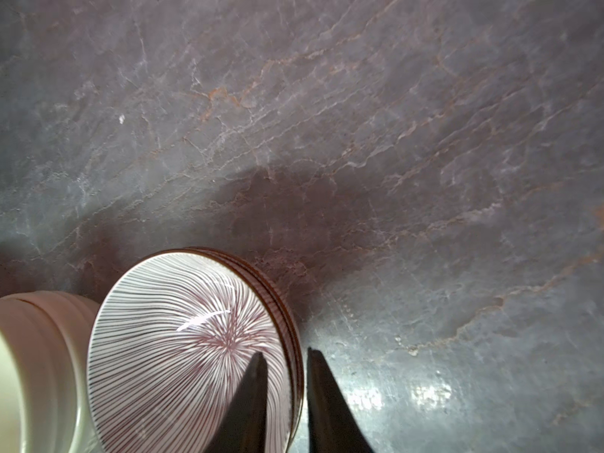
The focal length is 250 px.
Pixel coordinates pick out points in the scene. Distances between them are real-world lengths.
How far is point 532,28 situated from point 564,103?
46 millimetres

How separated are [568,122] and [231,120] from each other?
210 millimetres

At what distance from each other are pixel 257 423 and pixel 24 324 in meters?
0.154

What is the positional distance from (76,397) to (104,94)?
0.760ft

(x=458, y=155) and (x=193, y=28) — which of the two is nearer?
(x=458, y=155)

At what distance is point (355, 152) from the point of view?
0.176 m

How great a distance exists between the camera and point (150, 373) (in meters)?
0.145

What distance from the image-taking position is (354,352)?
17.1 centimetres

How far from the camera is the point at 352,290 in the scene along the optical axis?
0.565 feet

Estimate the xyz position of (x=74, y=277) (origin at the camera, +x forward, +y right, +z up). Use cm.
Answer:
(22.0, -21.1, -4.4)

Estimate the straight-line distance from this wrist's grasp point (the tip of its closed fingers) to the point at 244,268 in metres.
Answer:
0.045

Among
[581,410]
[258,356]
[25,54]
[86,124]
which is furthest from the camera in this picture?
[25,54]

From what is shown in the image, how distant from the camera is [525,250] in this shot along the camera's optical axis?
155 mm

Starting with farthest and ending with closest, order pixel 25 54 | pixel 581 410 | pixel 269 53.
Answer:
pixel 25 54 → pixel 269 53 → pixel 581 410

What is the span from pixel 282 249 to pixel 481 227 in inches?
4.85

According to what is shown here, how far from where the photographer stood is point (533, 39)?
0.158 meters

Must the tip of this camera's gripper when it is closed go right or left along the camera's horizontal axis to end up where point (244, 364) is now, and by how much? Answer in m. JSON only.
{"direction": "left", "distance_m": 0.028}

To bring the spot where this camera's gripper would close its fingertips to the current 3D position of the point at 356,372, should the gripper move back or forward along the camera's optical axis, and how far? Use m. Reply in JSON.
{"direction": "forward", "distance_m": 0.074}

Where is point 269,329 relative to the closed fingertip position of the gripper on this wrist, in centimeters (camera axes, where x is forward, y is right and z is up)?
(5.1, -1.2, -0.6)

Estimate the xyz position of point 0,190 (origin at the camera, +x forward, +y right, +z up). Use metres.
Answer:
(0.245, -0.324, 0.036)

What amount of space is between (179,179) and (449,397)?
0.233 metres

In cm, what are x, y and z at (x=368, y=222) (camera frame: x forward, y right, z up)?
(17.2, 4.3, 0.3)

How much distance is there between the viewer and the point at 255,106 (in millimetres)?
192

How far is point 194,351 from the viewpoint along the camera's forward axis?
15.8cm

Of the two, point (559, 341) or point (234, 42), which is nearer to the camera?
point (559, 341)

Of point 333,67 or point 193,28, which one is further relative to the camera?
point 193,28

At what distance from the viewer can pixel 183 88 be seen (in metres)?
0.205
